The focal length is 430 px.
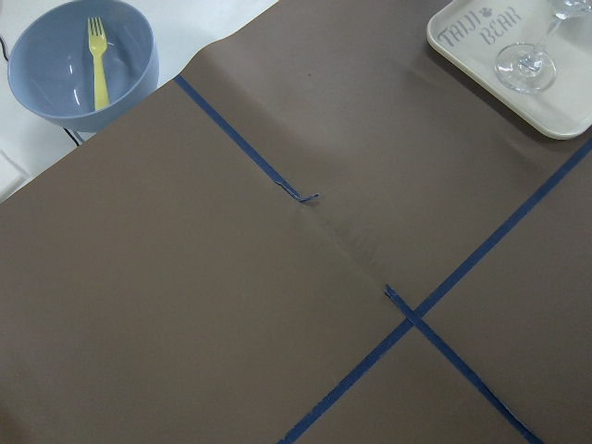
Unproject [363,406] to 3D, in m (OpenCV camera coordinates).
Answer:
(0.061, 0.168, 0.397)

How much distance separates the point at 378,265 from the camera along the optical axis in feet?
1.443

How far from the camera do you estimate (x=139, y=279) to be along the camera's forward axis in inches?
17.66

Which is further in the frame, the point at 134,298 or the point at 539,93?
the point at 539,93

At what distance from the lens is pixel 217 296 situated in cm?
43.8

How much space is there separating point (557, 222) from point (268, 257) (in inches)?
11.86

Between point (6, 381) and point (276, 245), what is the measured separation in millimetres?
298

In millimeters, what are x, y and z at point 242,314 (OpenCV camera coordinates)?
(-54, 90, 431)

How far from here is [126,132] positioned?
20.05 inches

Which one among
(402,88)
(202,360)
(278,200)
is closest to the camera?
(202,360)

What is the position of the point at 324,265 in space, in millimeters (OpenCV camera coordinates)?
(29, 43, 443)

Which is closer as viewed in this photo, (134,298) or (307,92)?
(134,298)

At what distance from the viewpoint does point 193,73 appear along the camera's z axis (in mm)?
533

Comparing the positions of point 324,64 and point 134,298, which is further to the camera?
point 324,64

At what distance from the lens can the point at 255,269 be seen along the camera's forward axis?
0.445 meters

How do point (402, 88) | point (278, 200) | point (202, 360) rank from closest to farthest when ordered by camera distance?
point (202, 360)
point (278, 200)
point (402, 88)

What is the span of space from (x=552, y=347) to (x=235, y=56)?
0.474m

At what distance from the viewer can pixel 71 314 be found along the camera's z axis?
0.440m

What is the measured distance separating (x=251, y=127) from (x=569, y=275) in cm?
37.1

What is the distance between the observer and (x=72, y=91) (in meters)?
0.608

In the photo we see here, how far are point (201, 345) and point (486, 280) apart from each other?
0.290 meters

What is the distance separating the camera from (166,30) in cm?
67.2

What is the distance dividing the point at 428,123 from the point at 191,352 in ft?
1.172
